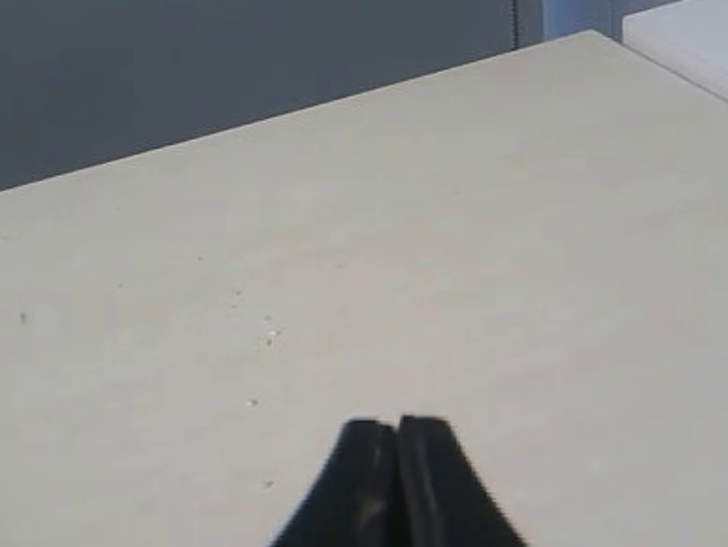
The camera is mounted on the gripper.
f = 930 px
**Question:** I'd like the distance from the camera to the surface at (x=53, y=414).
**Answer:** 44.5 centimeters

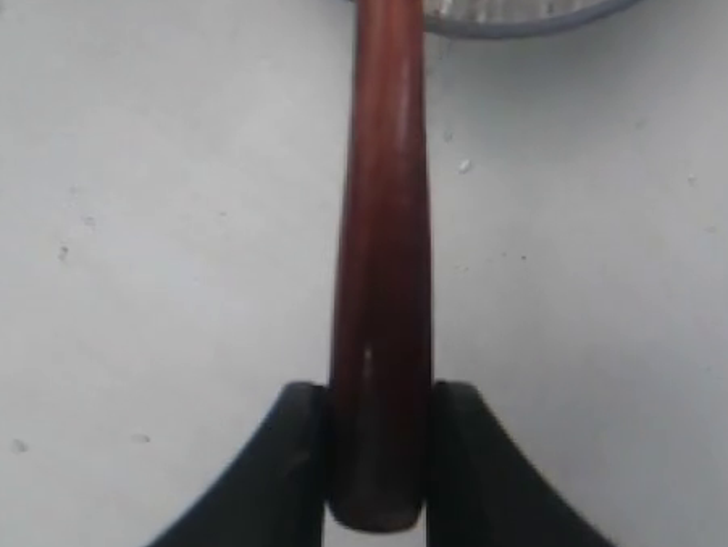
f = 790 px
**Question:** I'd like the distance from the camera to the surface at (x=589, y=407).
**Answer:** 30.3 centimeters

